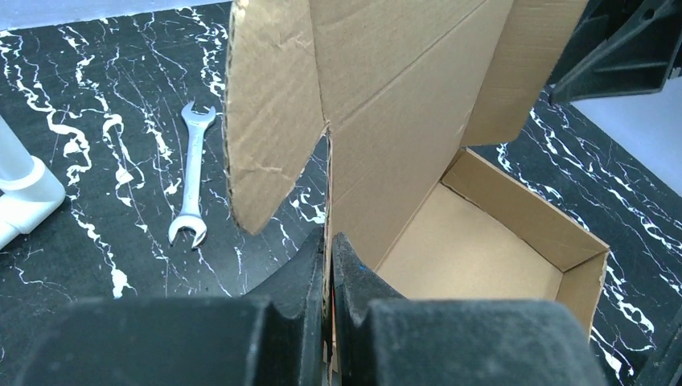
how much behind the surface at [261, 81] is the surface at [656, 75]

Depth difference is 20 cm.

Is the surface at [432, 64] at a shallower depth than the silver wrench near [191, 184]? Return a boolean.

True

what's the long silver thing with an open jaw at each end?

an open-ended wrench

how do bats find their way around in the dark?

most bats make high-pitched sounds and listen for the echoes.

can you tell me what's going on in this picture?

a black gripper is at the edge of an open cardboard box's raised lid, with a wrench lying nearby on a black surface with white marble-like veins.

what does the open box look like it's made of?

it looks like it's made of brown cardboard.

